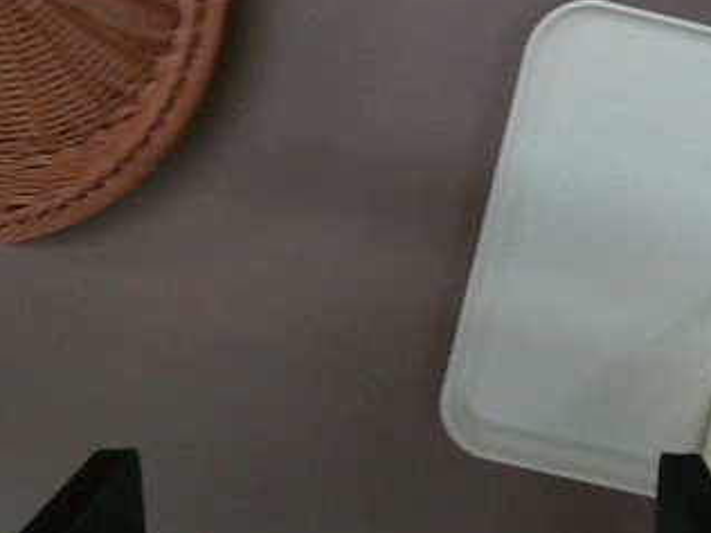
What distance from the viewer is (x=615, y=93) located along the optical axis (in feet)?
1.456

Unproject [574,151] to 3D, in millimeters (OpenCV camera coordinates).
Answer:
(118, -62, 457)

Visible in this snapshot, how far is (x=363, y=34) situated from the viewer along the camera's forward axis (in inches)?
18.18

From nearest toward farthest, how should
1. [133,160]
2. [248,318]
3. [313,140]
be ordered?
[133,160], [313,140], [248,318]

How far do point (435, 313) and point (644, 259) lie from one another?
122mm

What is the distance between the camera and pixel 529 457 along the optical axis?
514 millimetres

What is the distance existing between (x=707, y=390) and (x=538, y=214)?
141mm

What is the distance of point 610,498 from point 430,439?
11.2 centimetres

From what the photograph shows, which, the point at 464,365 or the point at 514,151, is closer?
the point at 514,151

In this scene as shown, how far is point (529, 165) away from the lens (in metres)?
0.464

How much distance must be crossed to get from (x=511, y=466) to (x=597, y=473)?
0.165 ft

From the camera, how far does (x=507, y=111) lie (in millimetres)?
460

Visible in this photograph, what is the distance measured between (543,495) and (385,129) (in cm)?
23.7

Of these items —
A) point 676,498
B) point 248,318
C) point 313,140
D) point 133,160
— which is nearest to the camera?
point 676,498

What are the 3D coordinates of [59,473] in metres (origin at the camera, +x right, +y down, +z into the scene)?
(-0.178, 0.125, 0.577)

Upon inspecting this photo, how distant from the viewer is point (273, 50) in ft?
1.551

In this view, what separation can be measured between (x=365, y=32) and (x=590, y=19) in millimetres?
120

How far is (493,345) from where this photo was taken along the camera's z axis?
1.637ft

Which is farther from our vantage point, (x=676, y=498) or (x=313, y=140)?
(x=313, y=140)

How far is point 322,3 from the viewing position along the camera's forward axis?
461mm

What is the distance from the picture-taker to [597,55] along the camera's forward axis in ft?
1.442

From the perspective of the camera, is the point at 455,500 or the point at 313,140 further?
the point at 455,500

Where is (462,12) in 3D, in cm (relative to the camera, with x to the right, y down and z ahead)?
(5.6, -13.4, 44.9)
